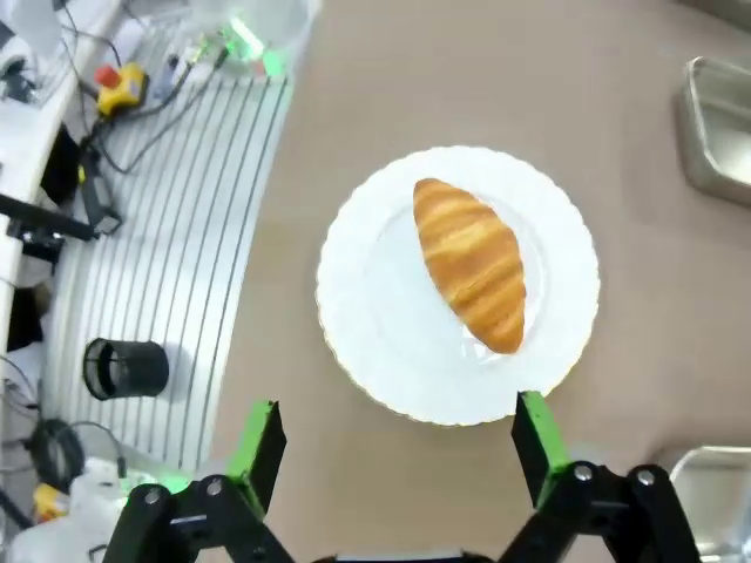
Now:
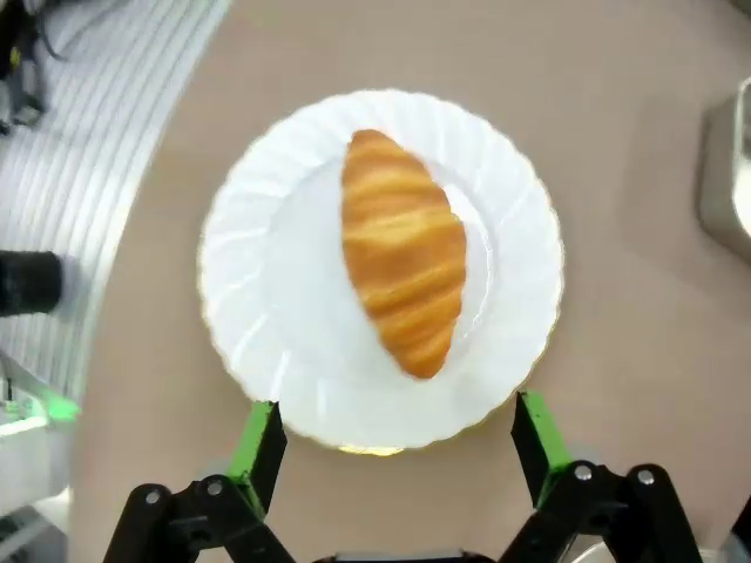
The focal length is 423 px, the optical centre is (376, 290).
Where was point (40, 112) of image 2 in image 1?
[119, 221]
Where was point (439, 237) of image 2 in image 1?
[497, 238]
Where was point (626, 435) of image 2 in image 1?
[683, 371]
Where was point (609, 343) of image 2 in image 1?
[647, 297]
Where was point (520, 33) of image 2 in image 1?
[516, 82]
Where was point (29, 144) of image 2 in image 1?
[112, 251]
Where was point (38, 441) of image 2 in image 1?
hidden
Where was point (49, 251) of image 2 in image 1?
[150, 341]
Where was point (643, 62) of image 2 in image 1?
[614, 76]
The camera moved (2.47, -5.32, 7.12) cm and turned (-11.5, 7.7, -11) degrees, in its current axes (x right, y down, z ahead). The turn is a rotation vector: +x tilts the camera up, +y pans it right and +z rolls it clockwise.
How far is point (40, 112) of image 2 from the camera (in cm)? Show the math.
Same point in image 1: (119, 221)
Lens distortion: too large to triangulate
Estimated depth ≈ 43.2 cm
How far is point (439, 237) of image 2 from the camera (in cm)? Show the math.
Same point in image 1: (497, 238)
Lens distortion: small
With the camera's turn undone = (497, 238) rotated by (11.5, -7.7, 11) degrees = (457, 171)
Parallax in y = 171 - 237 = -66 px
Pixels from centre = 171 - 290 = -119 px
Depth = (focal length × move down - pixels from centre × move ahead) / parallax = (423 × (-5.32) - (-119) × 7.12) / (-66) = (-2250.36 - (-847.28)) / (-66) = -1403.08 / (-66) = 21.3 cm
